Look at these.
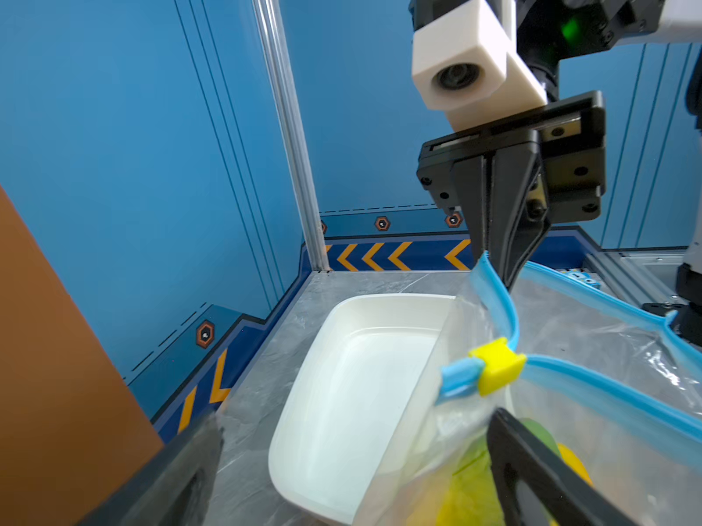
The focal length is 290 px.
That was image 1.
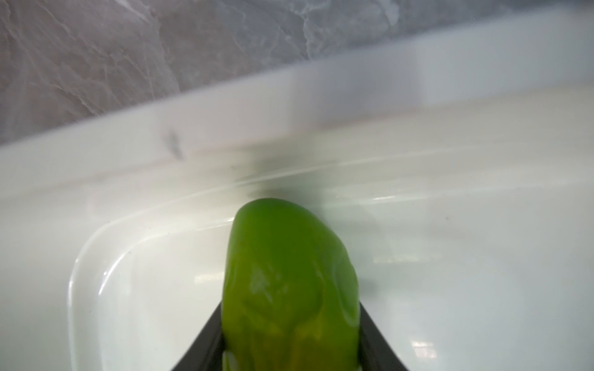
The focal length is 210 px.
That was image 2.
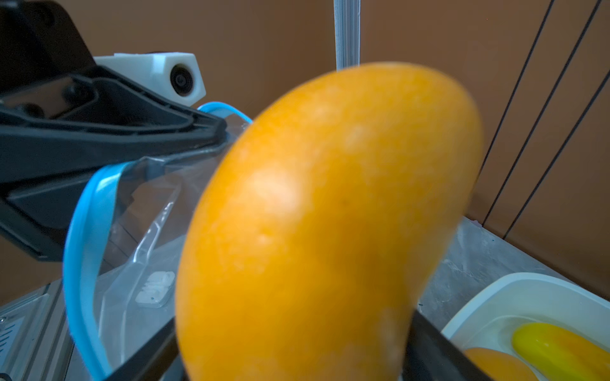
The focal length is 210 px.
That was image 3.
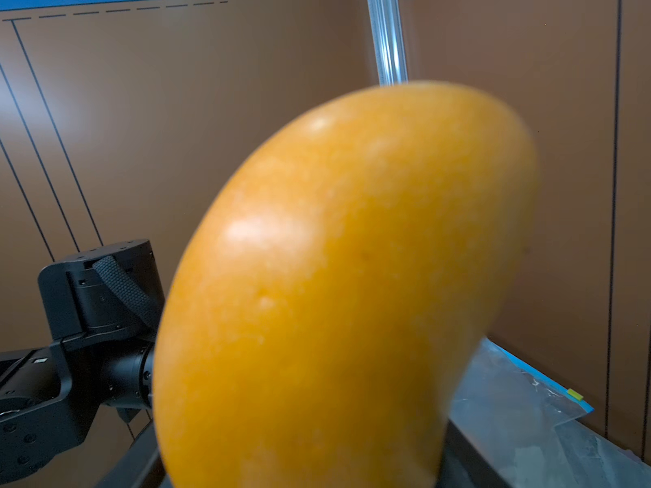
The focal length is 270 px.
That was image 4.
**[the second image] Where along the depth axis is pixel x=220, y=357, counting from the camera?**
6.0 centimeters

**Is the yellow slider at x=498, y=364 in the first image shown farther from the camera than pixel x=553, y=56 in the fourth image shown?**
No

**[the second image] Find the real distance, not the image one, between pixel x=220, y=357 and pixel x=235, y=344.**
0.5 centimeters

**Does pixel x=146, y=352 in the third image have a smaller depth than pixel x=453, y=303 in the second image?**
Yes

